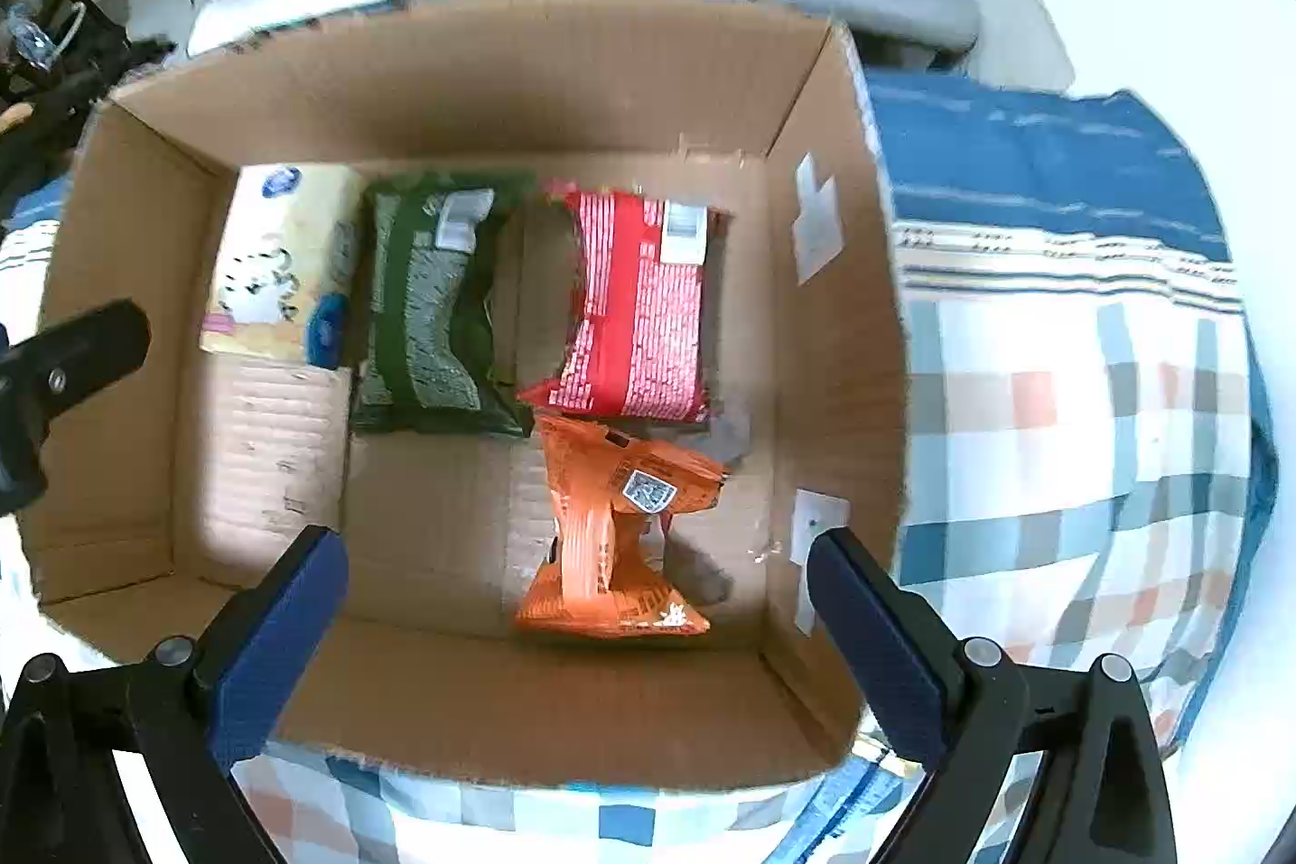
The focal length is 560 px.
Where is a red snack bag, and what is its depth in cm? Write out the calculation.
Location: (640, 311)
Opposite edges: (611, 416), (644, 199)
Apparent size = sqrt((644 - 611)**2 + (416 - 199)**2) = 219 px
True size ~ 9.3 cm
Distance = focal length * true size / apparent size = 560 * 9.3 / 219 = 23.8 cm
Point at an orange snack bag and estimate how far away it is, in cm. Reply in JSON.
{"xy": [620, 527], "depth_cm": 20.5}
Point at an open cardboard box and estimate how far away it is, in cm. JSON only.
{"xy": [835, 336], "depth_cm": 18.9}
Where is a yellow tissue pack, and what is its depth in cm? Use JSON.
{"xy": [283, 250], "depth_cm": 21.7}
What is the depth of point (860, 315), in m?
0.17
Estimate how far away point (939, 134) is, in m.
0.26
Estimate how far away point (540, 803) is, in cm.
22.4
